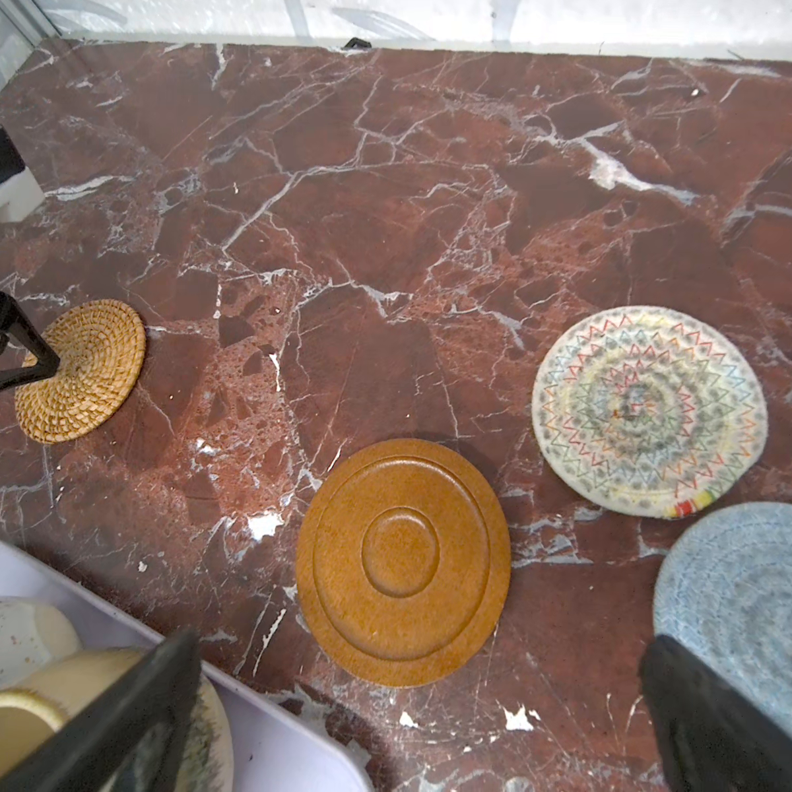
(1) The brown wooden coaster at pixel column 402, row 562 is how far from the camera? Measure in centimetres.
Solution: Depth: 22.4 centimetres.
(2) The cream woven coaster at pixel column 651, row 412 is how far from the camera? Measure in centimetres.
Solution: Depth: 22.4 centimetres.
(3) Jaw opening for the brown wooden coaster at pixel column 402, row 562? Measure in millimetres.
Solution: 108 millimetres
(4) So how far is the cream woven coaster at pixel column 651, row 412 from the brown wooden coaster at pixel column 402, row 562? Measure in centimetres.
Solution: Around 14.3 centimetres, point to point.
